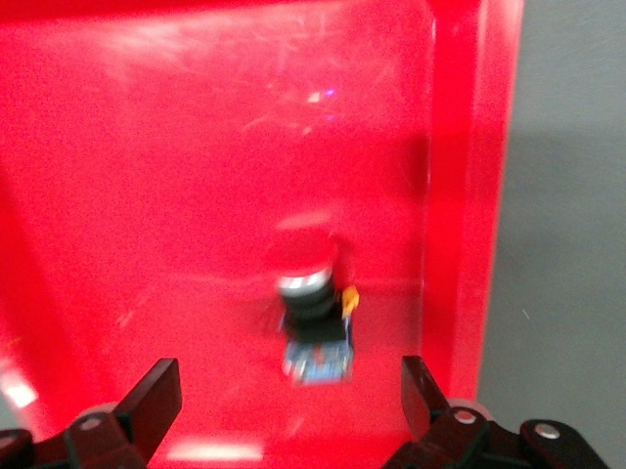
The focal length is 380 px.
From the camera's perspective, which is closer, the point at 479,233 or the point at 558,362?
the point at 479,233

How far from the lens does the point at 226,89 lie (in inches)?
6.73

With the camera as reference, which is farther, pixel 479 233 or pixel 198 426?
pixel 198 426

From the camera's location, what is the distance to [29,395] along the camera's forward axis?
0.730 feet

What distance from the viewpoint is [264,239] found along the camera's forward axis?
200mm

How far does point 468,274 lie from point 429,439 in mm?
99

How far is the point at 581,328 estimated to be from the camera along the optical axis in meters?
0.211

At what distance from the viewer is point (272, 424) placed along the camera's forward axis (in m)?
0.253

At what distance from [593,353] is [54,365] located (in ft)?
1.055

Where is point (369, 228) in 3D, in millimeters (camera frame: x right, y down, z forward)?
(27, -5, 194)

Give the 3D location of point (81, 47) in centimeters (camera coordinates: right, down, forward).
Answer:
(-10.4, -8.5, 16.7)

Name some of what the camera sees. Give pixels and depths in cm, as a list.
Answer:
- red button (308, 294): 18.3 cm

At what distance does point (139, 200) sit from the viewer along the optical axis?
195 millimetres

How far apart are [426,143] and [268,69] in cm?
7.9

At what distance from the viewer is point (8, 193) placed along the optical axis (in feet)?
0.646

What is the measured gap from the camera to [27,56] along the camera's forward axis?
170 mm

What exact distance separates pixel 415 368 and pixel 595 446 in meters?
0.202

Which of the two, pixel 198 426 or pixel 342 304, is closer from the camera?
pixel 342 304
